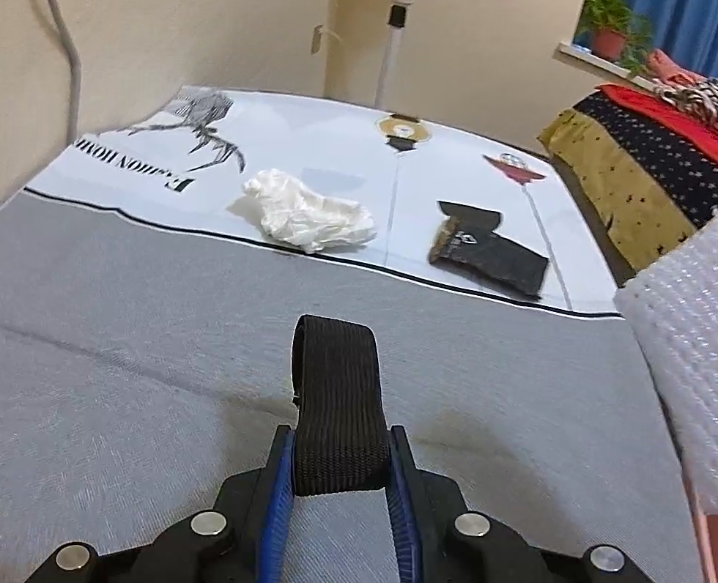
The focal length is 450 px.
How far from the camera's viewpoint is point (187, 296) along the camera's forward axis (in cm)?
23.9

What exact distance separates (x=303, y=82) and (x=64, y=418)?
118.2 cm

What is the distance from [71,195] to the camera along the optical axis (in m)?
0.291

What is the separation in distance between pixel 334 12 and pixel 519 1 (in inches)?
24.00

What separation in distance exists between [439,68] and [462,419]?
1454 millimetres

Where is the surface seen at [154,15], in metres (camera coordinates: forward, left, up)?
(0.395, 0.219, 0.311)

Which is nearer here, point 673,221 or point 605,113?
point 673,221

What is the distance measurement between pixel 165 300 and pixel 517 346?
0.203m

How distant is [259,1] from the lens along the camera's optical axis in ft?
2.212

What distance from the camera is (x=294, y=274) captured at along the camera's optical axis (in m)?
0.271

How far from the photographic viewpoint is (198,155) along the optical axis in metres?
0.386

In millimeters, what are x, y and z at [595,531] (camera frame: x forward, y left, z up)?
(161, -108, -105)

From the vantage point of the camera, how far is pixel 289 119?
49.0 cm

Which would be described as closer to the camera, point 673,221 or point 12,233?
point 12,233

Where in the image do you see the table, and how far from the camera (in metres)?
(48,404), 0.165 metres

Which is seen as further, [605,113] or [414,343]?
[605,113]

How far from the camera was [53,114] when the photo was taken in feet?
0.985

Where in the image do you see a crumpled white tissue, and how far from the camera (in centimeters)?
[306,210], 29.6 centimeters

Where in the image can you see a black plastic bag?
(489, 258)

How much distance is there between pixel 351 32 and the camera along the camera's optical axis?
1349 mm
